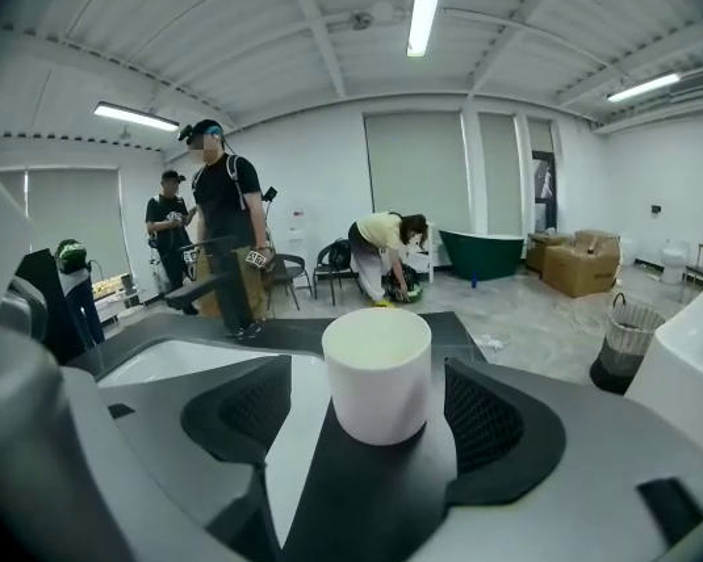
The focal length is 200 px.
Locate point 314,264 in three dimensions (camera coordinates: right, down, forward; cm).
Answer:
(-59.0, -25.8, 315.8)

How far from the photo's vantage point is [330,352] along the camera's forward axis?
0.481 ft

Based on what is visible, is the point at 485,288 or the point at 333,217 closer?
the point at 485,288

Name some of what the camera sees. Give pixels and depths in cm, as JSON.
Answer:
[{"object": "white mug", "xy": [377, 376], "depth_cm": 12.8}]

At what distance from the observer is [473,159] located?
231.5 cm

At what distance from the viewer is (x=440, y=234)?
7.985ft

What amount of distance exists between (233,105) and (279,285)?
9.473 feet

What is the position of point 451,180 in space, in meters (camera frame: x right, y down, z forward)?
(1.515, -1.519, 2.574)

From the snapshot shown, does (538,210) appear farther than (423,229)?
Yes

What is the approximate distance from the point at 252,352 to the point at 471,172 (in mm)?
3359

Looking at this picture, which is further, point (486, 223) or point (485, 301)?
point (486, 223)

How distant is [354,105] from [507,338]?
3.452 m

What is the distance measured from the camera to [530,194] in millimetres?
2325

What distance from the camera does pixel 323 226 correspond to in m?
2.944

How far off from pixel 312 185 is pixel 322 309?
1.850 metres

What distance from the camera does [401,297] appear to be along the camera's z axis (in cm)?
203.9

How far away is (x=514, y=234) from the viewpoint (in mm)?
2623

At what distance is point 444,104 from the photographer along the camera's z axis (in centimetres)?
214.3
